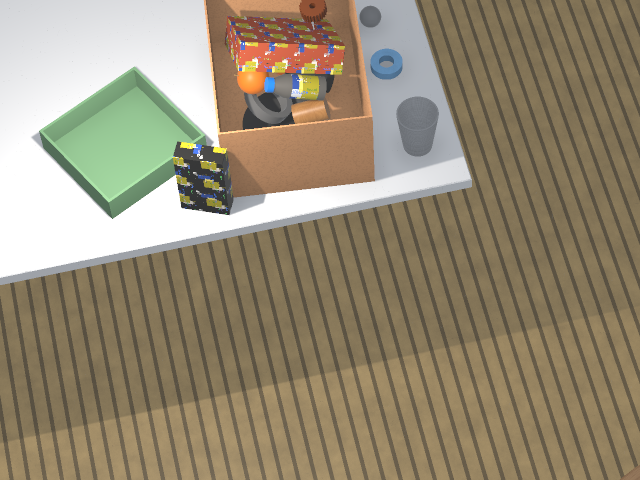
Question: Distance from camera: which is greater, the cylinder located at (310, 111) or pixel (213, 247)?
Answer: pixel (213, 247)

Question: Distance from camera: which is greater, pixel (366, 211) or the box located at (284, 45)?
Answer: pixel (366, 211)

Question: am i right that pixel (127, 195) is further from camera than pixel (196, 251)
True or false?
Answer: false

Question: What is the depth value of pixel (303, 24) in m? A rough figure will do. Just the number.
Answer: 4.4

Question: What's the range from the camera to the bin located at (120, 141) in m? A rough figure will do. Just the number.
Answer: 4.4

Question: Please report the distance between the lens and pixel (18, 57). Answer in m. A rough figure will do. Just the number.
Answer: 4.5

